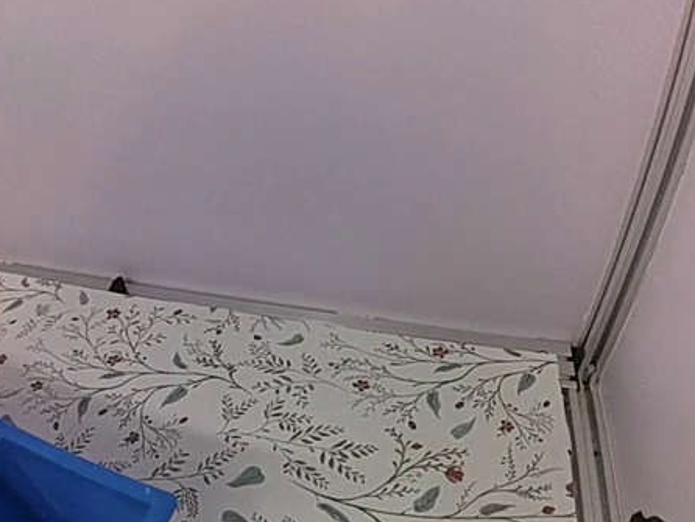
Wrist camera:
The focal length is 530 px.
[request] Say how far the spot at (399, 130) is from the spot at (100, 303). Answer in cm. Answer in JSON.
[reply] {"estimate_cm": 39.8}
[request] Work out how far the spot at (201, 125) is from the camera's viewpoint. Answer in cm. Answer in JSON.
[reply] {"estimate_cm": 49.7}
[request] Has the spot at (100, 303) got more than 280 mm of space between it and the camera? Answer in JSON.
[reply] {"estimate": true}
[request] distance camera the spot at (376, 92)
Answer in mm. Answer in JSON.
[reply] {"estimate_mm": 447}
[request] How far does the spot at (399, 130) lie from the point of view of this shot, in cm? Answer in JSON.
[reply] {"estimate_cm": 46.4}
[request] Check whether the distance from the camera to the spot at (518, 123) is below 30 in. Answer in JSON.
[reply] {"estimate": true}
